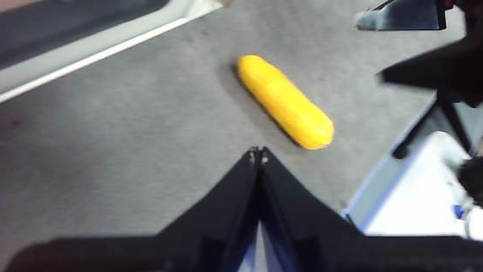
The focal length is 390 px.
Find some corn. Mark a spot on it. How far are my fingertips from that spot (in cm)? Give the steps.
Where the fingertips would meet: pixel (261, 175), depth: about 12.3 cm
Corn: pixel (286, 100), depth: about 42.9 cm
Forward = object depth - fingertip depth = 42.9 - 12.3 = 30.6 cm
Right of the fingertips: about 2.9 cm
Down from the fingertips: about -0.9 cm
Distance = sqrt(forward^2 + right^2 + down^2) = sqrt(30.6^2 + 2.9^2 + (-0.9)^2) = 30.8 cm
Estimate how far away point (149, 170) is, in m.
0.359
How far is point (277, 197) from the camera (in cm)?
9.4
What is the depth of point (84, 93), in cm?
36.7
